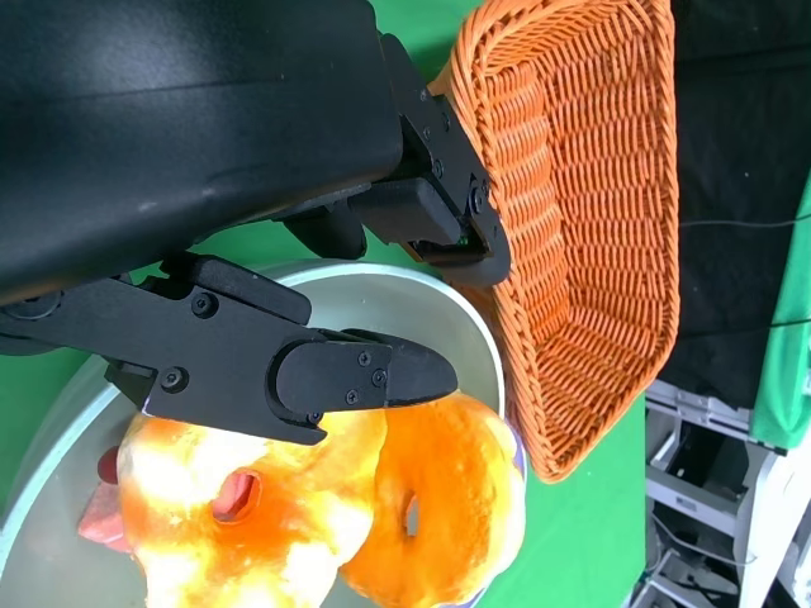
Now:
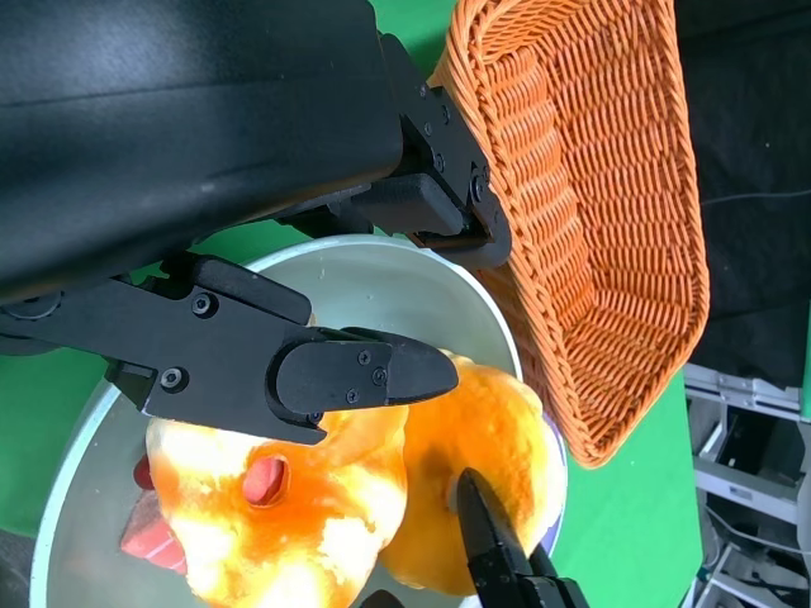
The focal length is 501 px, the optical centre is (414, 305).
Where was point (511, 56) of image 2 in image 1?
[511, 70]
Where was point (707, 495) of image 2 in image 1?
[654, 503]
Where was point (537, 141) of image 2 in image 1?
[529, 156]
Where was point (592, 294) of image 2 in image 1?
[567, 310]
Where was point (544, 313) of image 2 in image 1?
[520, 333]
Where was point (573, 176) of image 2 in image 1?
[560, 194]
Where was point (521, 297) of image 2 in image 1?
[499, 314]
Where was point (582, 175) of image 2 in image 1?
[569, 194]
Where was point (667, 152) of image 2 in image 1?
[652, 181]
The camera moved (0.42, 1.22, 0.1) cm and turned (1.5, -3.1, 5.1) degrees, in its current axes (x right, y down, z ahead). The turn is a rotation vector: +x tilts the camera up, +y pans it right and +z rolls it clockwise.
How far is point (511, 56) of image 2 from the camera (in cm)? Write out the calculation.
Same point in image 1: (511, 70)
Lens distortion: small
Without the rotation = (511, 70) rotated by (-1.5, 3.1, -5.1) degrees = (517, 75)
Parallax in y = 75 - 56 = 19 px
Pixels from centre = 75 - 305 = -230 px
Depth = (focal length * move down - pixels from centre * move ahead) / parallax = (501 * 1.22 - (-230) * 0.1) / 19 = (611.22 - (-23)) / 19 = 634.22 / 19 = 33.4 cm
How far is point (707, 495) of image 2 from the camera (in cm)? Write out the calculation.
Same point in image 1: (654, 503)
Lens distortion: small
Without the rotation = (654, 503) rotated by (-1.5, 3.1, -5.1) degrees = (709, 500)
Parallax in y = 500 - 495 = 5 px, too small to triangulate
Depth ~ 131.4 cm
